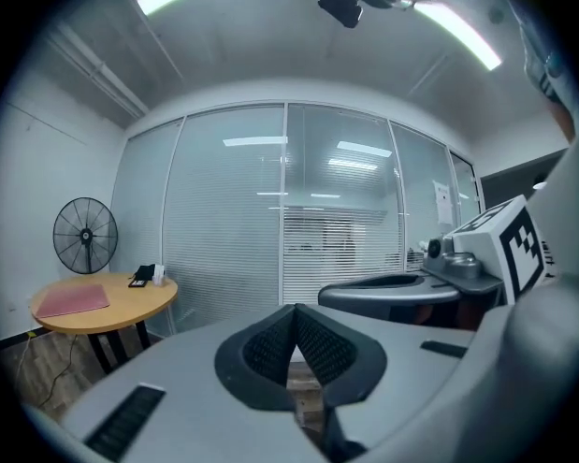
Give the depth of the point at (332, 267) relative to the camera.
approximately 100.6 cm
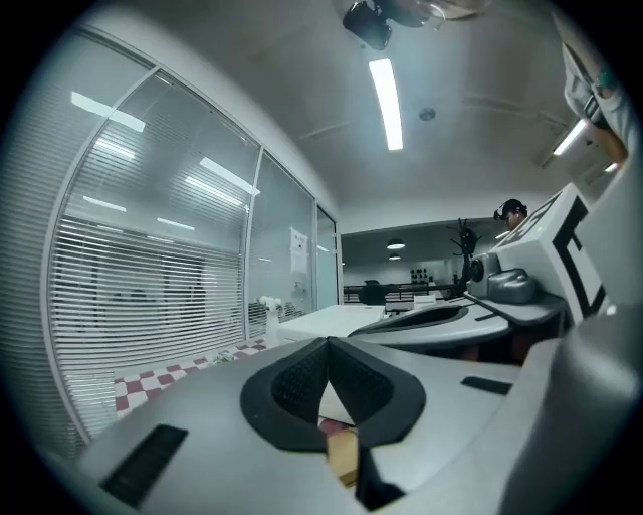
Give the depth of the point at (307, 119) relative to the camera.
approximately 168.6 cm
